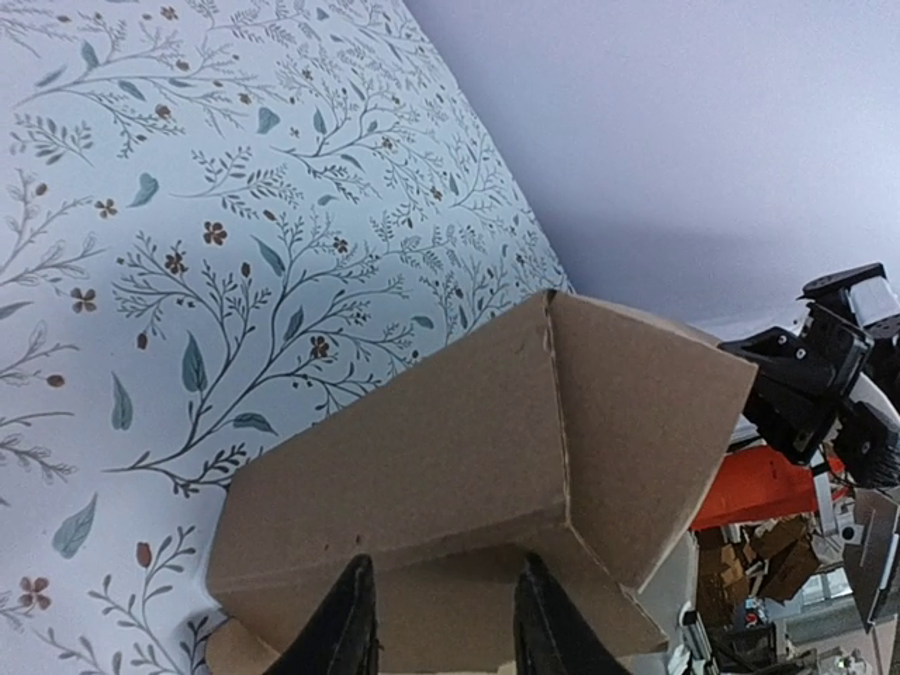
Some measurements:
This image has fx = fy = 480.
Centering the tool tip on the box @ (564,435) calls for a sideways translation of 25 millimeters to the right.
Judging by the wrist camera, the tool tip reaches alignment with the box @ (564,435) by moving up.
